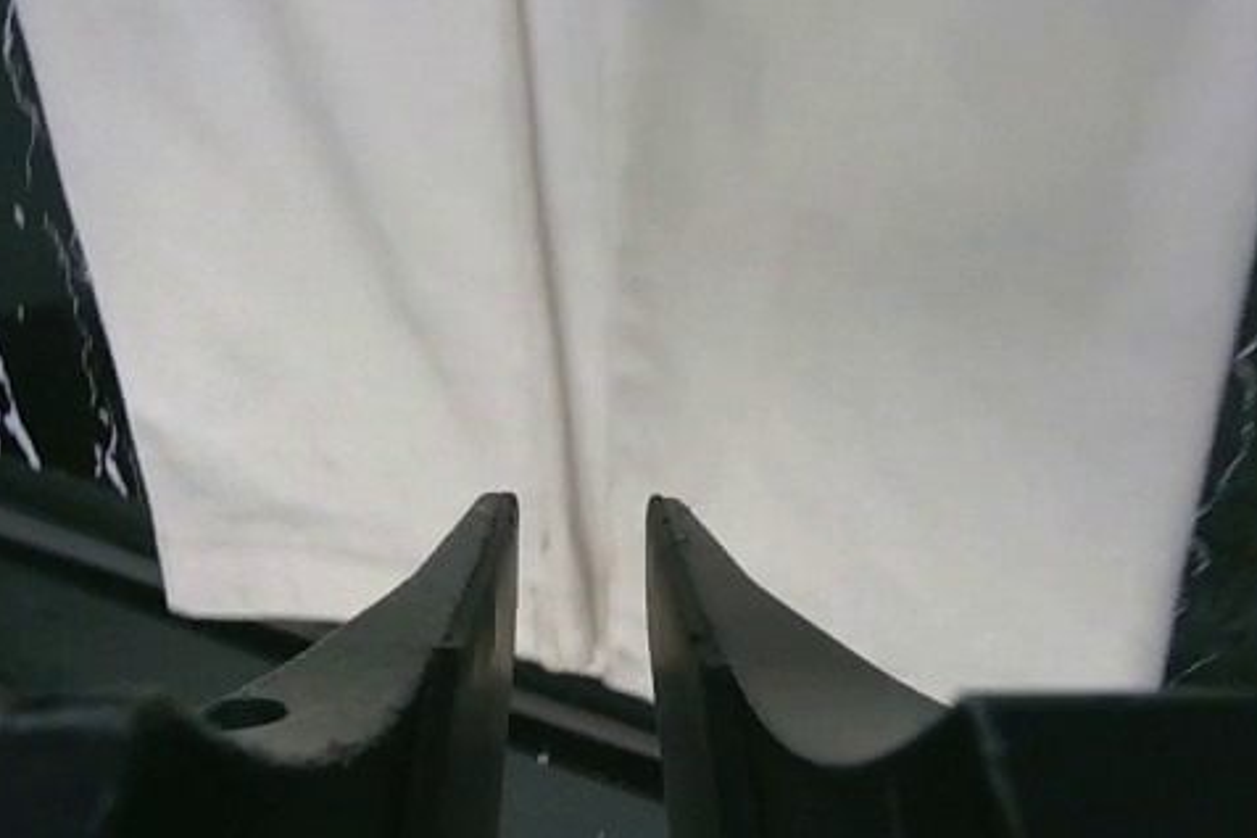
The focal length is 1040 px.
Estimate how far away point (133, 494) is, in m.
0.300
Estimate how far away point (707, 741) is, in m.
0.079
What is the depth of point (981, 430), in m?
0.195
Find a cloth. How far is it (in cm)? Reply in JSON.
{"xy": [752, 133], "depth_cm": 18.6}
